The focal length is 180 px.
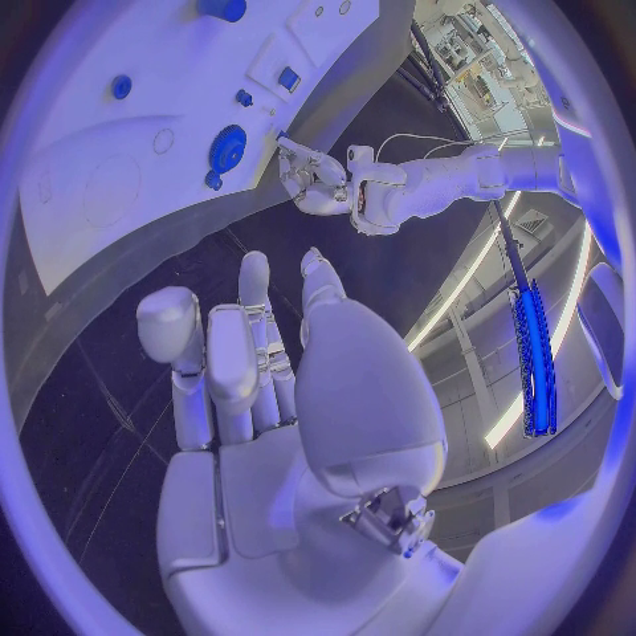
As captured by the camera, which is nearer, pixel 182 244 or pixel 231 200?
pixel 182 244

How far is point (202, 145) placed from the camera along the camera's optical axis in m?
0.15

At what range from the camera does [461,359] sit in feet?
6.91

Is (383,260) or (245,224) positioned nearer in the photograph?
(245,224)

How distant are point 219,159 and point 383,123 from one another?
38.14 inches

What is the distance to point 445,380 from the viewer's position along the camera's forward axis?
7.300ft

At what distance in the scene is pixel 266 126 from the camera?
23.0 centimetres

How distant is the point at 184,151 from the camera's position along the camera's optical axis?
13.9cm

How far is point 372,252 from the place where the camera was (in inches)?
41.48

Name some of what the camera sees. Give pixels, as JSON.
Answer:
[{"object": "board", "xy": [106, 186]}]

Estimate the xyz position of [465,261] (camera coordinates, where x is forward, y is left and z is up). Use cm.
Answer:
(269.6, -302.1, 87.9)

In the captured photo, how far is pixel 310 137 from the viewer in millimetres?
388

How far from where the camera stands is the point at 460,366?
2084 millimetres

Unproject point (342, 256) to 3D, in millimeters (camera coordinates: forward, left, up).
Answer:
(1040, -181, 293)

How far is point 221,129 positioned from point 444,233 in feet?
4.62

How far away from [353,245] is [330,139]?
22.37 inches

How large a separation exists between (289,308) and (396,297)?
77.7 centimetres

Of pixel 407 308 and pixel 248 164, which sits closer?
pixel 248 164
